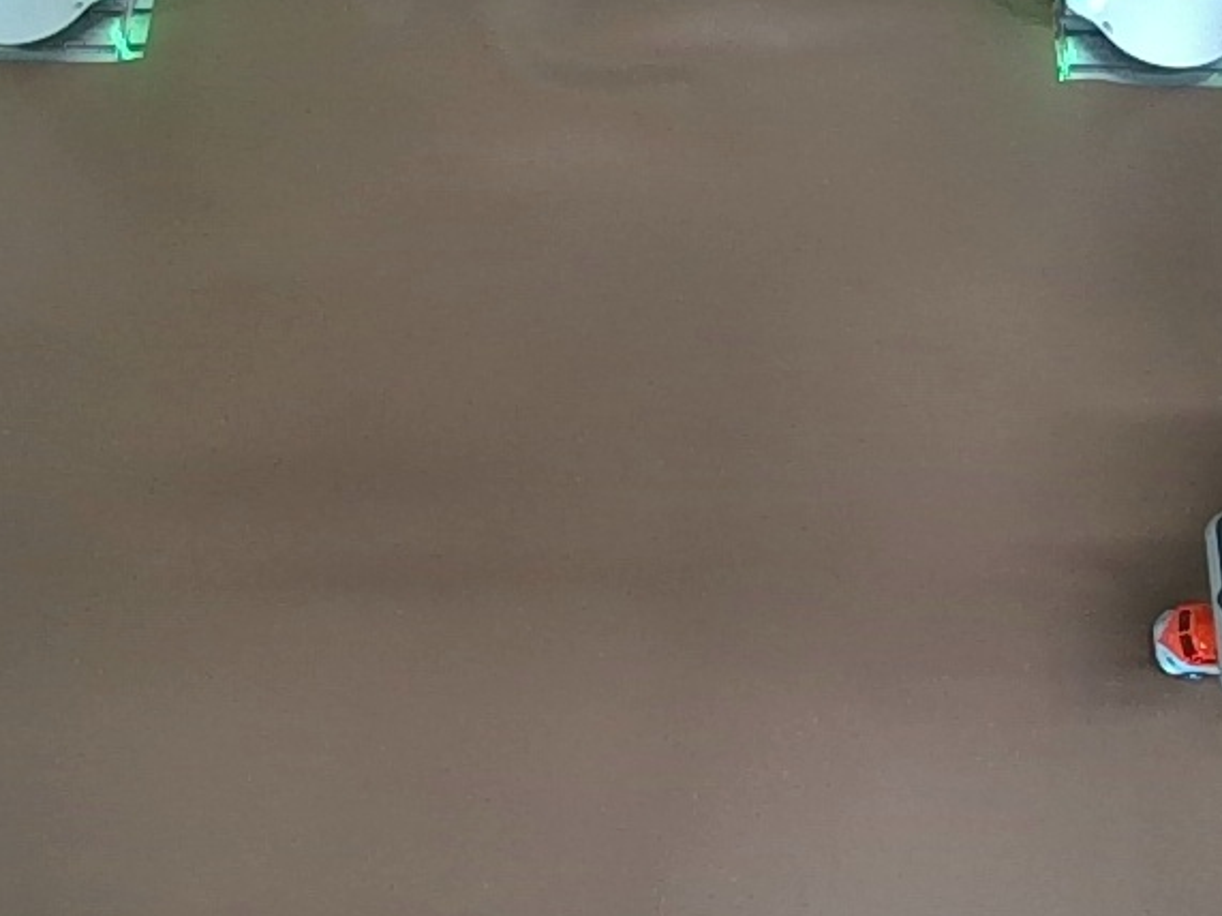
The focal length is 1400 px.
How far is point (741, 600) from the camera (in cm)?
109.0
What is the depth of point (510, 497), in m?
1.12
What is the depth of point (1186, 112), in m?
1.23
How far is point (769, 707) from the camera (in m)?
1.06
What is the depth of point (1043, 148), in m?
1.22
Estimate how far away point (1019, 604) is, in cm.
108.7
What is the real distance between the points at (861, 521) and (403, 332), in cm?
40.7
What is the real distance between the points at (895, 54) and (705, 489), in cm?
45.1
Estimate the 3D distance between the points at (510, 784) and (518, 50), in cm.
64.3
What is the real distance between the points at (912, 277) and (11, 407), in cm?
75.6
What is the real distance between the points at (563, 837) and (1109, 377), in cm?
58.4
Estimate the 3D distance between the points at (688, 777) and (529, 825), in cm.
12.3
